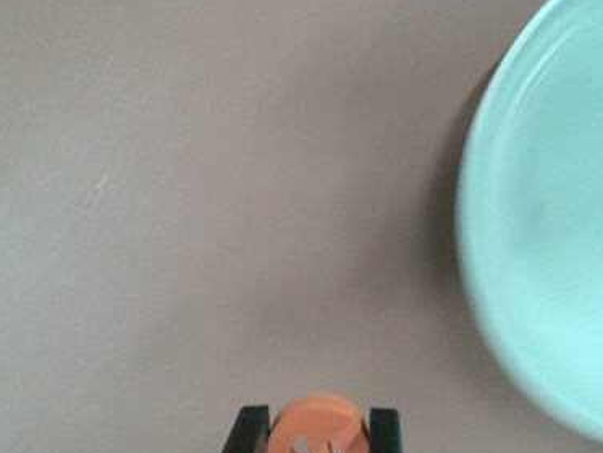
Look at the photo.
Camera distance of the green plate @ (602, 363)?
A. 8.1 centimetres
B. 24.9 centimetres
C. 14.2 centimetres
B
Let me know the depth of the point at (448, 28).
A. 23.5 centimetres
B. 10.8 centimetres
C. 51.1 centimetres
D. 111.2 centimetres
A
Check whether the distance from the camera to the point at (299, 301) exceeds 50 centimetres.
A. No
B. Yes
A
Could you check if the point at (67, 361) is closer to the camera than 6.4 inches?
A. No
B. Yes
A
